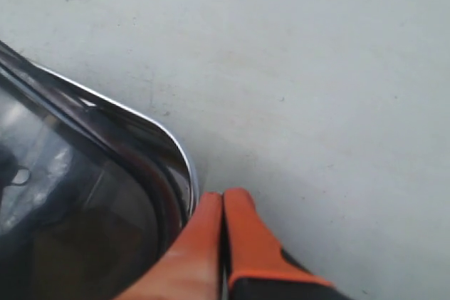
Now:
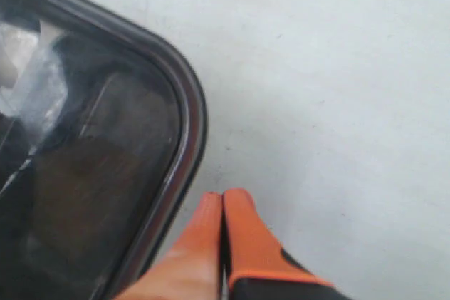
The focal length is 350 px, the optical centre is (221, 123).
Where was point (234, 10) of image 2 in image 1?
[237, 76]
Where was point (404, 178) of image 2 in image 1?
[425, 247]
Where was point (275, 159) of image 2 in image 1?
[283, 227]
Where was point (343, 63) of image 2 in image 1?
[349, 125]
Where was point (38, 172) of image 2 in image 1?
[42, 246]
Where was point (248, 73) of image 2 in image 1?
[253, 137]
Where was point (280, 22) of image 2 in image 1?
[282, 86]
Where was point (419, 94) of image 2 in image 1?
[433, 155]
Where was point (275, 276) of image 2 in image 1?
on the gripper
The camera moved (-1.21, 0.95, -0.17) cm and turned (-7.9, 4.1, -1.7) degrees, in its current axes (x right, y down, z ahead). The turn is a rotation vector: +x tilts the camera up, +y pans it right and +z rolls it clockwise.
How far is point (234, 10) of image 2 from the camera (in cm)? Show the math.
Same point in image 1: (237, 76)
Lens distortion: small
Corrected for the turn = (237, 76) rotated by (7.9, -4.1, 1.7) degrees = (214, 26)
Parallax in x = 214 - 234 = -20 px
Pixels from centre = 214 - 221 = -7 px
Depth = (focal length · move right - pixels from centre · move ahead) / parallax = (350 · (-1.21) - (-7) · (-0.17)) / (-20) = (-423.5 - 1.19) / (-20) = -424.69 / (-20) = 21.2 cm
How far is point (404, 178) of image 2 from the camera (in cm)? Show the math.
Same point in image 1: (425, 247)
Lens distortion: small
Corrected for the turn = (425, 247) rotated by (7.9, -4.1, 1.7) degrees = (383, 197)
Parallax in x = 383 - 404 = -21 px
Pixels from centre = 383 - 221 = 162 px
Depth = (focal length · move right - pixels from centre · move ahead) / parallax = (350 · (-1.21) - 162 · (-0.17)) / (-21) = (-423.5 - (-27.54)) / (-21) = -395.96 / (-21) = 18.9 cm
